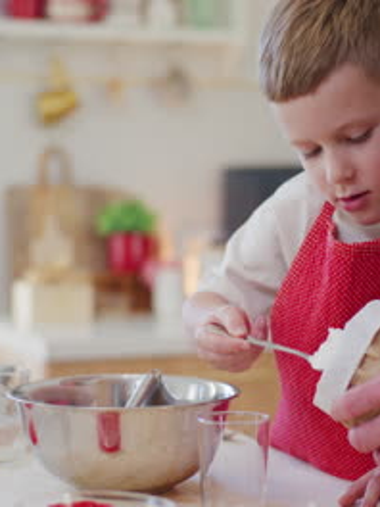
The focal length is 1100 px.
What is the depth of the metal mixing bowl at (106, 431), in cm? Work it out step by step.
Edge pixels: (9, 397), (228, 406)
Real size ≈ 20.5 cm
Size in the image = √((228 − 9)² + (406 − 397)²) = 219 px
Distance = focal length × real size / size in the image = 1100 × 20.5 / 219 = 103.0 cm
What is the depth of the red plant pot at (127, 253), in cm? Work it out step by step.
Edge pixels: (106, 253), (154, 253)
Real size ≈ 13.2 cm
Size in the image = 154 − 106 = 48 px
Distance = focal length × real size / size in the image = 1100 × 13.2 / 48 = 302.5 cm
